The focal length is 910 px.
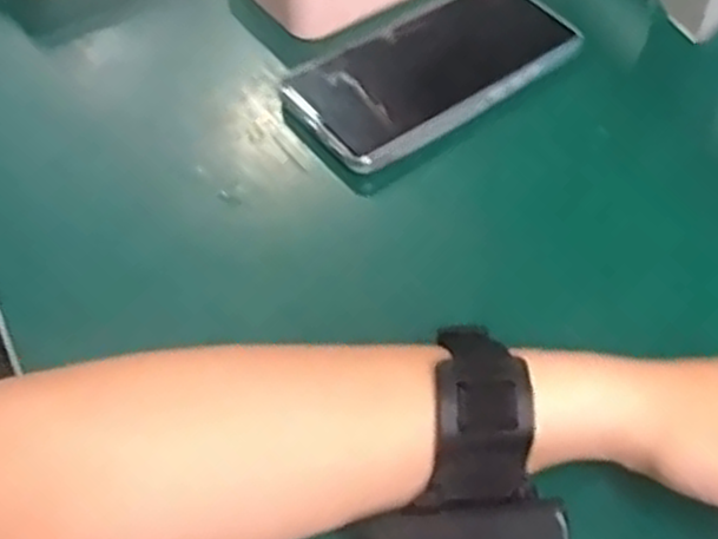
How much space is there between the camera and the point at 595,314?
1.680 feet

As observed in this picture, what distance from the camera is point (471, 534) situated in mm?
326

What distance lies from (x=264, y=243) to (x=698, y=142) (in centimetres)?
26.1

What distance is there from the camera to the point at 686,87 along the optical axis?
0.502 meters

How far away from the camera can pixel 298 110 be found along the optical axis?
18.91 inches

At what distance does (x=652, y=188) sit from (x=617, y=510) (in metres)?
0.206

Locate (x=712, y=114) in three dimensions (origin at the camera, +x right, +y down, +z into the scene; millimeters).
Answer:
(203, -88, 494)

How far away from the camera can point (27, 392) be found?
1.089 ft

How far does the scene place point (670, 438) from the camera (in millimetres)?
318

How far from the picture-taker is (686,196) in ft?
1.613

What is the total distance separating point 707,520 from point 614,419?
2.83 inches

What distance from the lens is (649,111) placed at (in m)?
0.496

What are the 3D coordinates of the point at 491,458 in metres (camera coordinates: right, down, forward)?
(0.050, 0.068, 0.334)

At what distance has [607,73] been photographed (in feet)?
1.646

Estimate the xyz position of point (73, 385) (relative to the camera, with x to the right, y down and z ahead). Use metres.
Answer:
(-0.096, 0.039, 0.335)
